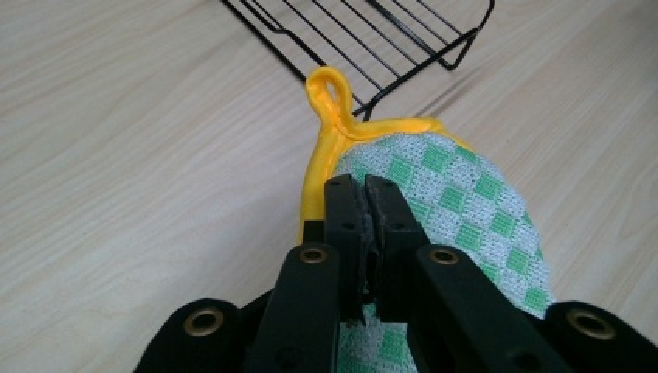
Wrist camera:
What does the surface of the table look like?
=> It is pale with a streaky wood grain.
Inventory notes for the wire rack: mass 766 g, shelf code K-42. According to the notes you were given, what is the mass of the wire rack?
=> 766 g
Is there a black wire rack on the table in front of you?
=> Yes, a black wire rack is at the top of the view.
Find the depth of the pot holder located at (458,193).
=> Its depth is about 0.135 m.
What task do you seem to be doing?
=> Picking up or moving a pot holder
